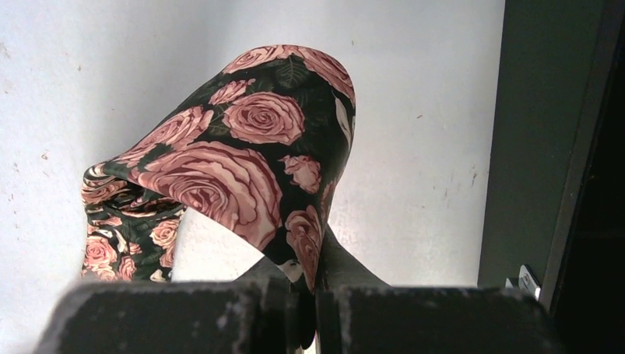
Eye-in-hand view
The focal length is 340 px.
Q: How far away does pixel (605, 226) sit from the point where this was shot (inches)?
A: 5.9 inches.
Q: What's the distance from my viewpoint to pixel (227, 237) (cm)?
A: 25.4 centimeters.
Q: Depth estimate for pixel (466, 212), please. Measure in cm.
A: 22.0 centimeters.
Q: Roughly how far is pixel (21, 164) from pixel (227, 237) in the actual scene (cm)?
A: 16.0 centimeters.
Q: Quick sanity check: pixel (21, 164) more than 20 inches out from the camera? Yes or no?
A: No.
